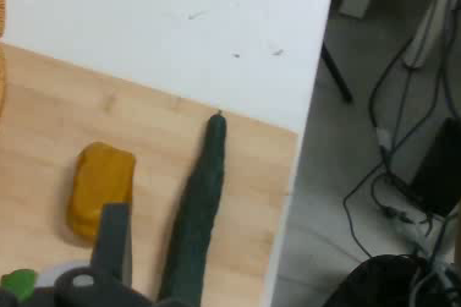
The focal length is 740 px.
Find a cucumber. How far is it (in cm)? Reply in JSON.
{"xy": [188, 246], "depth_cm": 60.8}
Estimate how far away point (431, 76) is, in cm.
169.3
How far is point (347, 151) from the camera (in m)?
1.547
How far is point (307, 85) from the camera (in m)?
0.768
